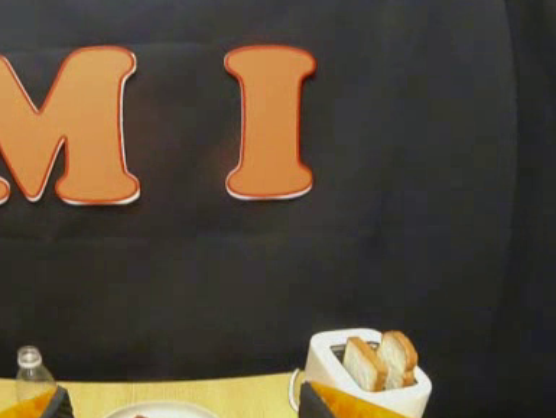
**Estimate the distance between the camera and the spot at (389, 70).**
86.6 centimeters

**Say the depth of the spot at (68, 96).**
72.1 centimeters

**Estimate the camera's range to the spot at (142, 301).**
83.3 centimeters

**Who's farther from the camera here, the spot at (308, 331) or the spot at (90, 198)?**
the spot at (308, 331)

